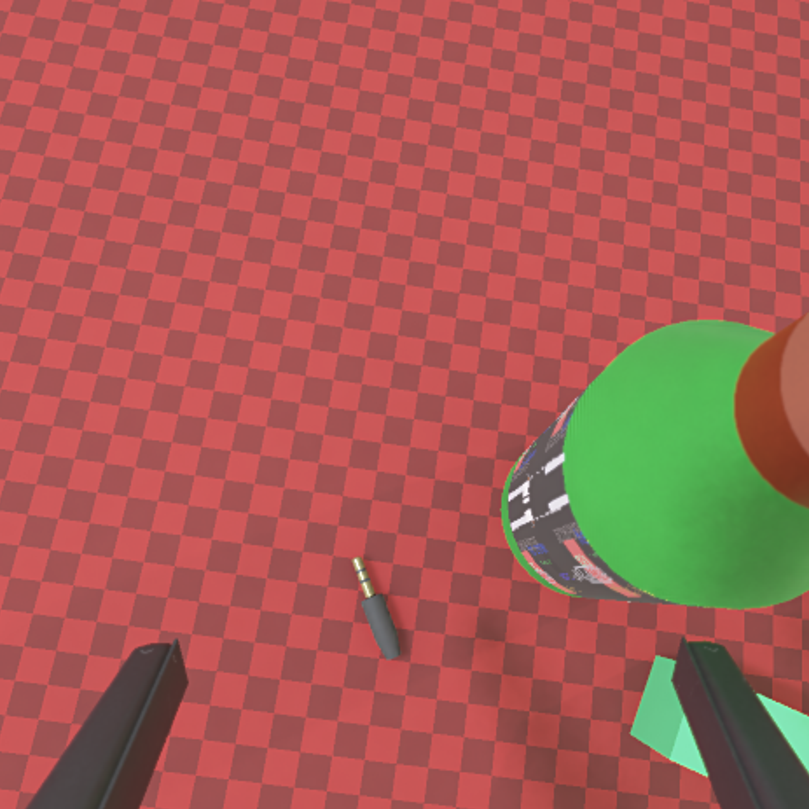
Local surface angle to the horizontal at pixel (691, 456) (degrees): 61 degrees
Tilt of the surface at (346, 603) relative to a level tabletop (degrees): 0 degrees
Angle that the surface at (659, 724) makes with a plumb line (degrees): 0 degrees
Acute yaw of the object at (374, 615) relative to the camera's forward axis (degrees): 24 degrees
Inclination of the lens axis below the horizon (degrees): 75 degrees
